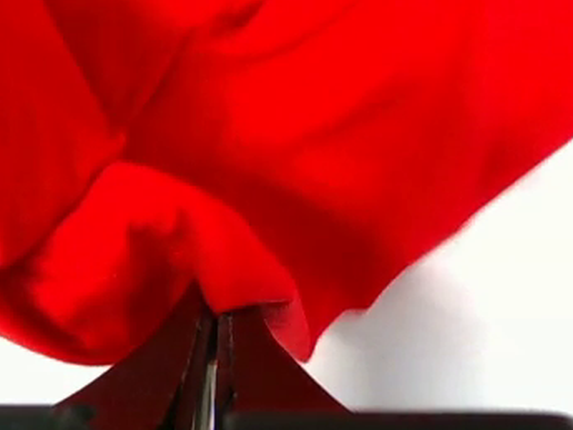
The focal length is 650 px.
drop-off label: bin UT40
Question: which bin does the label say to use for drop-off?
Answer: The label says to use bin UT40.

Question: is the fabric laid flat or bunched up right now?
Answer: bunched up, with folds

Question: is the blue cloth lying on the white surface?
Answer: the cloth is red, not blue

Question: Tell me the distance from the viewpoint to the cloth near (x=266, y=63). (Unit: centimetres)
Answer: 21.1 cm

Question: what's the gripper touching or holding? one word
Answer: cloth

